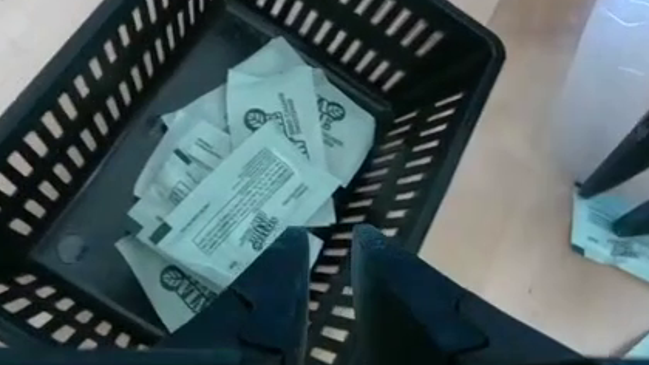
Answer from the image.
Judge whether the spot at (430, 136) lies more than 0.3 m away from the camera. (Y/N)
N

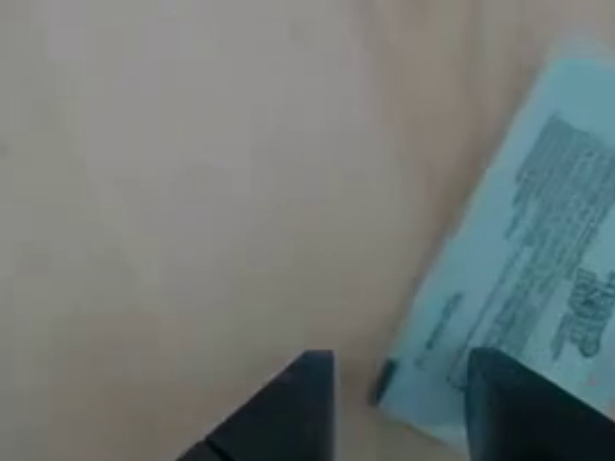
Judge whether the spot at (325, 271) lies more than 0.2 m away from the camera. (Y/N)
N

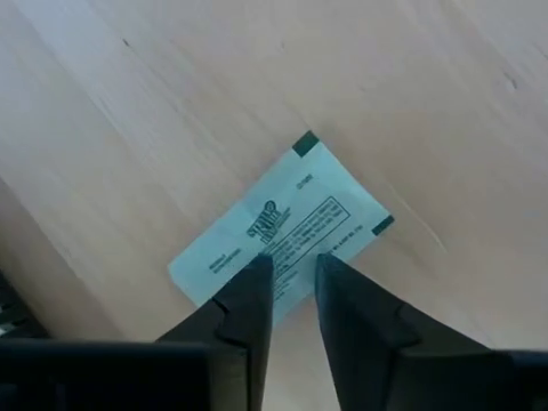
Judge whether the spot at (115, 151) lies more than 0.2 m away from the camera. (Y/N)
N

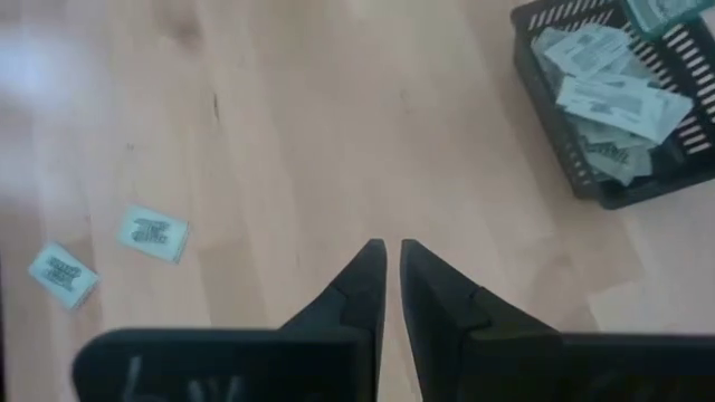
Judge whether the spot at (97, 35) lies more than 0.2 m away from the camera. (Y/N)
Y

